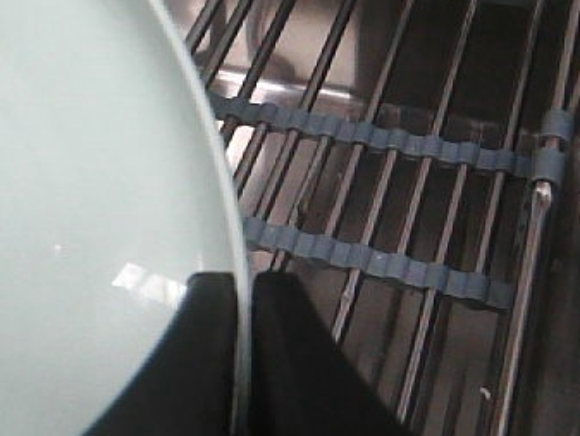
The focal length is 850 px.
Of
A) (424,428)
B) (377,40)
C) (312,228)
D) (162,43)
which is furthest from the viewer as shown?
(377,40)

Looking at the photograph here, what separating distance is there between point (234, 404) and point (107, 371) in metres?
0.051

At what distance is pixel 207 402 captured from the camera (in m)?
0.084

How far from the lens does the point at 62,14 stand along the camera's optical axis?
0.151m

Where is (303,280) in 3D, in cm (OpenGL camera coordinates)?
(0.7, -3.0, -41.1)

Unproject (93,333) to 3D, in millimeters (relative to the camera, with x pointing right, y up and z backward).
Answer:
(-34, -20, -149)

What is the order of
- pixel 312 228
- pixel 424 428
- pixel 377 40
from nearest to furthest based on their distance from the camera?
pixel 424 428
pixel 312 228
pixel 377 40

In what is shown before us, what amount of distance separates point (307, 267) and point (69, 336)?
269 millimetres

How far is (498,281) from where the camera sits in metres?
0.392

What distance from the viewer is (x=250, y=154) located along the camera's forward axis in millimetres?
428

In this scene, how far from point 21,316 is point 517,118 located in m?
0.335

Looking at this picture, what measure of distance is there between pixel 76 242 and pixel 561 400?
0.664 feet

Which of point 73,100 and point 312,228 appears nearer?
point 73,100

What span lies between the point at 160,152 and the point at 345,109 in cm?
31.0

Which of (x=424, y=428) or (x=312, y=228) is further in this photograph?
(x=312, y=228)

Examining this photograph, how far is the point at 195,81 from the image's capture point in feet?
0.429

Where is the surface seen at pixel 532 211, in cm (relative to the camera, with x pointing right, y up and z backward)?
(9.5, 0.3, -34.1)

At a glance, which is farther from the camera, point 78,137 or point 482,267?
point 482,267

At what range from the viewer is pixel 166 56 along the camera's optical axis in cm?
13.8

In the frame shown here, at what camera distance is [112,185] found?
150 mm

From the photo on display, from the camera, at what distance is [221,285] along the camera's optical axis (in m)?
0.111

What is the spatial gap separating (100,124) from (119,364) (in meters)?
0.042

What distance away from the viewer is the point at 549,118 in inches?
14.35
